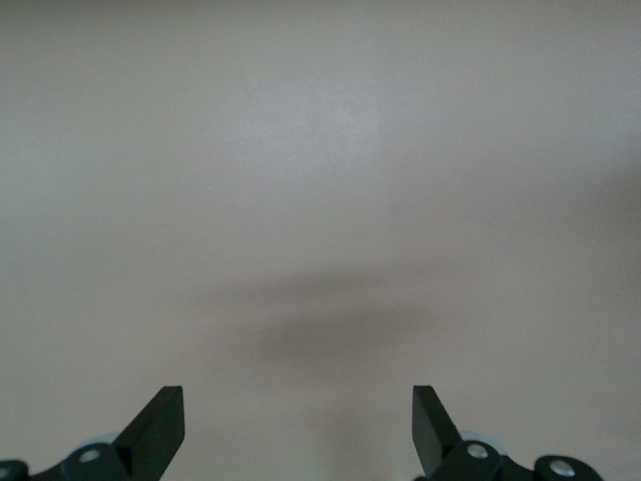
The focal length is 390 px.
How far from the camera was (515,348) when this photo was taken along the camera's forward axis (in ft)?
2.109

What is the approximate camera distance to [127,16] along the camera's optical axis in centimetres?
55.1

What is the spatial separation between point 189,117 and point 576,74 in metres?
0.576

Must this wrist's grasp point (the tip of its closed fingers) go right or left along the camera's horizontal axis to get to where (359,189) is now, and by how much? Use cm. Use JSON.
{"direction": "right", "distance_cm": 6.5}

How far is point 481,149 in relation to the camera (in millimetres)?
586

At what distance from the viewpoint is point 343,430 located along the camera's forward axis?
674 mm

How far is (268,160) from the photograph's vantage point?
59.3cm

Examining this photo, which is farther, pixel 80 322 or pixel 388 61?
pixel 80 322

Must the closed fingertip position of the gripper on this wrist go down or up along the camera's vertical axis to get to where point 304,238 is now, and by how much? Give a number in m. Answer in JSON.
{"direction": "up", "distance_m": 0.071}

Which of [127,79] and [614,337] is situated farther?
[614,337]

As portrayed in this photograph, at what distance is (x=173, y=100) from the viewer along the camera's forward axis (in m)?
0.577

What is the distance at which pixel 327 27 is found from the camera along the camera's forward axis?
55.5 centimetres

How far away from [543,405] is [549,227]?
307mm

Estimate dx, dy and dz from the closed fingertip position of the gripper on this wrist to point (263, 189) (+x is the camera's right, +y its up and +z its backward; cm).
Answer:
(-8.2, 14.7, -43.5)

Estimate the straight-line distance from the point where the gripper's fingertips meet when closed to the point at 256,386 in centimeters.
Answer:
53.5

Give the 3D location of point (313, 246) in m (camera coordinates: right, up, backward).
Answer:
(-0.015, -0.002, -0.617)

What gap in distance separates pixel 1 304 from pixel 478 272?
767 millimetres

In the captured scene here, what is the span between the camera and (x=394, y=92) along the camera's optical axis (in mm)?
571

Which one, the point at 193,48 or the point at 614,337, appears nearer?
the point at 193,48

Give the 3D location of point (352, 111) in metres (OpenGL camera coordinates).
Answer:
(0.042, 0.199, -0.579)

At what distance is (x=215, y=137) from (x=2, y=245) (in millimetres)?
379

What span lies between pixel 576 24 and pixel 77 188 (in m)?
0.777

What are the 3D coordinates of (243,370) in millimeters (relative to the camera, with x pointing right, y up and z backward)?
(-134, -211, -653)

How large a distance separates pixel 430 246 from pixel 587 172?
26.3 cm

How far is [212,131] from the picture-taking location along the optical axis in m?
0.586
